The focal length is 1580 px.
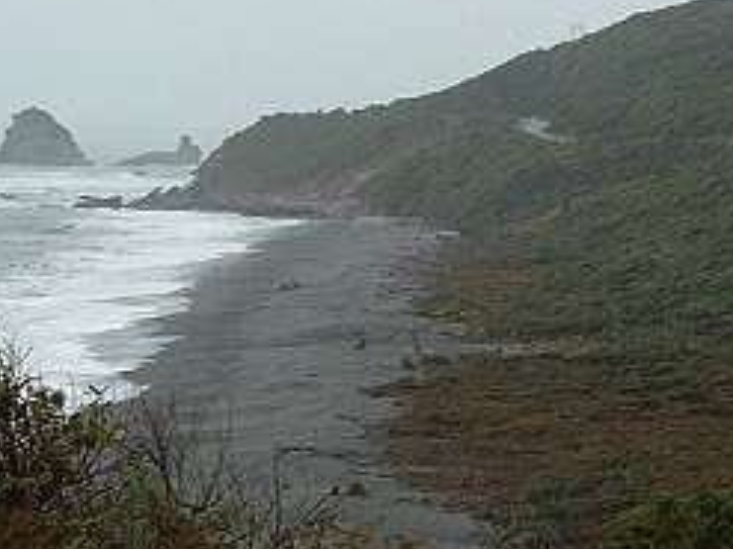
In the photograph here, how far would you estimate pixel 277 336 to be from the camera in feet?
124

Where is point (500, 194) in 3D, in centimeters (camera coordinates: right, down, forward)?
(657, -393, 7725)

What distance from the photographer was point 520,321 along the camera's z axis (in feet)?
136

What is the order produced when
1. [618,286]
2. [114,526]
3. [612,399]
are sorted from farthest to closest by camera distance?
[618,286] > [612,399] > [114,526]

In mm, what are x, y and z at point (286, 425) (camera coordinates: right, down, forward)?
(-1292, 2479, 26284)

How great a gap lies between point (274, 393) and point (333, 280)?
73.9ft

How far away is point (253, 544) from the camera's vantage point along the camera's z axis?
5.36 metres

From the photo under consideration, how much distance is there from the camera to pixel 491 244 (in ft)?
211

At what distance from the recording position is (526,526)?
18.9 m

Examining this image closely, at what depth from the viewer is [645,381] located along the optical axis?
3145 centimetres

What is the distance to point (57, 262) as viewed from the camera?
56.4 meters

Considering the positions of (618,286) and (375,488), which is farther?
(618,286)

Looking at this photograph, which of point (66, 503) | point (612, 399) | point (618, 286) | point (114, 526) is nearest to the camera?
point (114, 526)

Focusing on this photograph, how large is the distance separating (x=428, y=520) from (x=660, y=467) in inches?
172

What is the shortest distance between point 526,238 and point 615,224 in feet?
14.2

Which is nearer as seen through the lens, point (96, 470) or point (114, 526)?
point (114, 526)

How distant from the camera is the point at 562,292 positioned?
4784 cm

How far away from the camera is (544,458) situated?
77.7ft

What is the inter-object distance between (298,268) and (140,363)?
2384 centimetres

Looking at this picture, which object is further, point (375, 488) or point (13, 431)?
point (375, 488)

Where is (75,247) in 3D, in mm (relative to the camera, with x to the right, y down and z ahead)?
(-11477, -1086, 64034)

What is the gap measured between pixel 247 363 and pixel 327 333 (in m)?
5.87

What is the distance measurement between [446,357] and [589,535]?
1680cm
